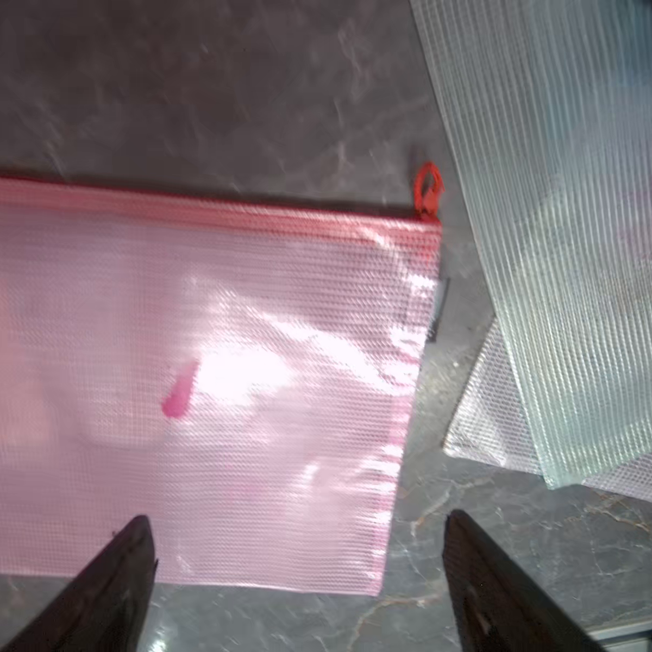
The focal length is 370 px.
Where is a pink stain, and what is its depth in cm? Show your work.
Position in the image: (178, 401)
Opposite edges: (169, 416), (199, 363)
Size in pixels = √((199 − 169)² + (416 − 363)²) = 61 px
True size ≈ 3.6 cm
Distance from the camera = focal length × true size ÷ size in pixels = 370 × 3.6 ÷ 61 = 21.8 cm
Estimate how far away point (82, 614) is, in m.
0.065
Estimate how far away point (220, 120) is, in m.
0.173
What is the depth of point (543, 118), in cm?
17.5
